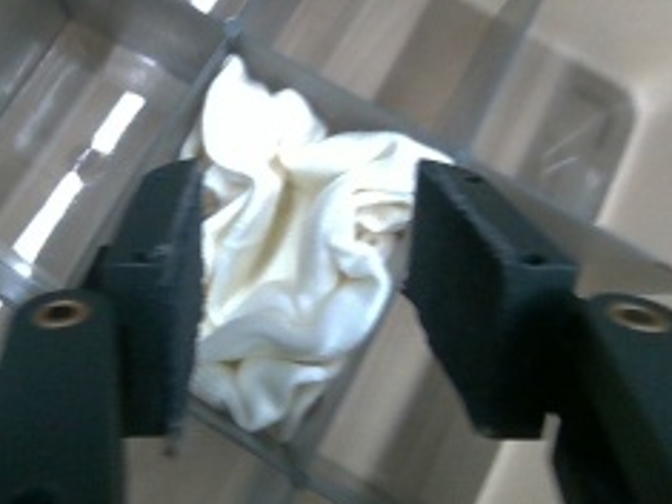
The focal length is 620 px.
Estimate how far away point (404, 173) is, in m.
0.143
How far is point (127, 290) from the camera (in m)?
0.070
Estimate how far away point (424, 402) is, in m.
0.174
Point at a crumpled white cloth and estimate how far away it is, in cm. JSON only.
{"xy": [293, 284], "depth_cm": 14.4}
